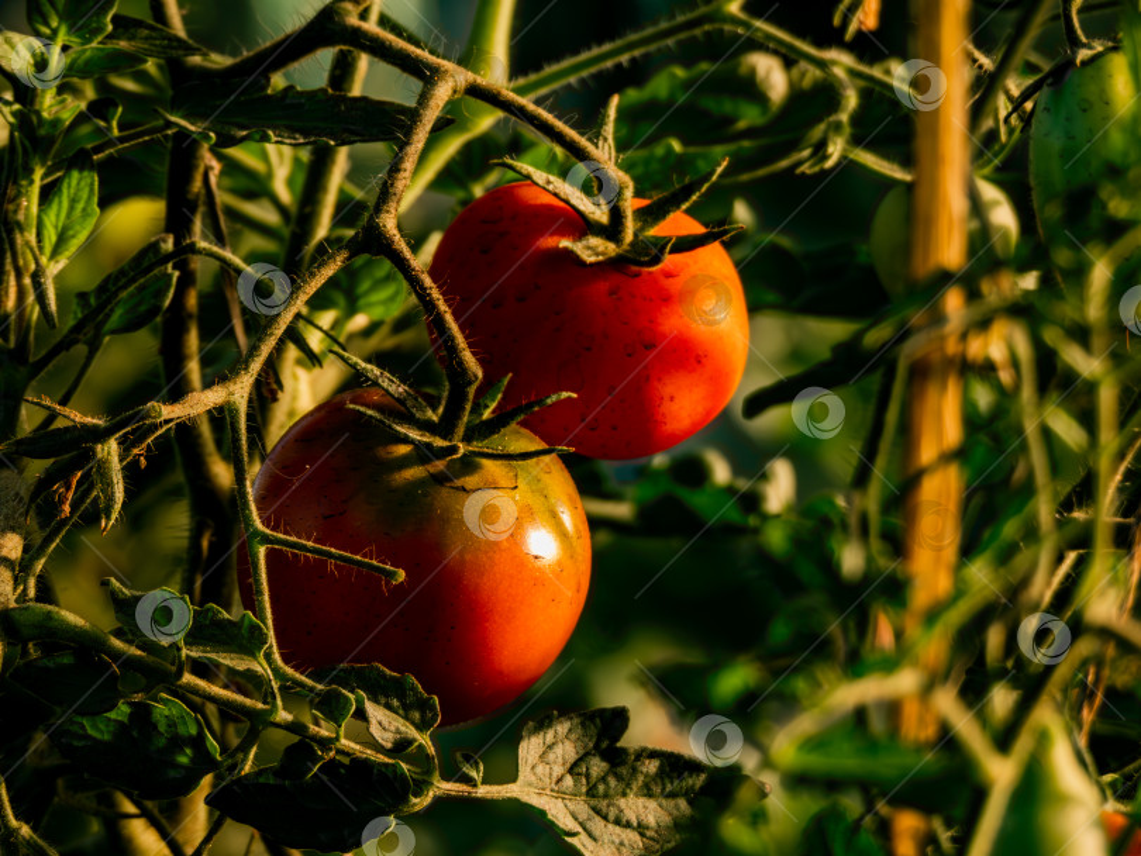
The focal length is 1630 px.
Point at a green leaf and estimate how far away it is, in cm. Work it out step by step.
Location: (288, 117)
Edge pixels: (164, 114), (448, 123)
Span in pixels = sqrt((448 - 164)**2 + (123 - 114)**2) = 284 px
True span ~ 5.7 cm
Depth = focal length * true span / span in pixels = 1630 * 5.7 / 284 = 32.7 cm
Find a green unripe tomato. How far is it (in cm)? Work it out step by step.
Location: (902, 225)
Edge pixels: (871, 247), (1017, 217)
Span in pixels = sqrt((1017 - 871)**2 + (247 - 217)**2) = 149 px
True span ~ 3.7 cm
Depth = focal length * true span / span in pixels = 1630 * 3.7 / 149 = 40.5 cm
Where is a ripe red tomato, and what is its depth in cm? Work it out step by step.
Location: (444, 549)
Edge pixels: (255, 485), (574, 622)
Span in pixels = sqrt((574 - 255)**2 + (622 - 485)**2) = 347 px
True span ~ 7.0 cm
Depth = focal length * true span / span in pixels = 1630 * 7.0 / 347 = 32.9 cm
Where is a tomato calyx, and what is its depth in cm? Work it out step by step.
Location: (640, 217)
Edge pixels: (496, 161), (721, 240)
Span in pixels = sqrt((721 - 496)**2 + (240 - 161)**2) = 238 px
True span ~ 5.3 cm
Depth = focal length * true span / span in pixels = 1630 * 5.3 / 238 = 36.3 cm
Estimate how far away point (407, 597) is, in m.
0.322
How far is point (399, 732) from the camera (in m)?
0.283
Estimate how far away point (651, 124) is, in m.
0.471
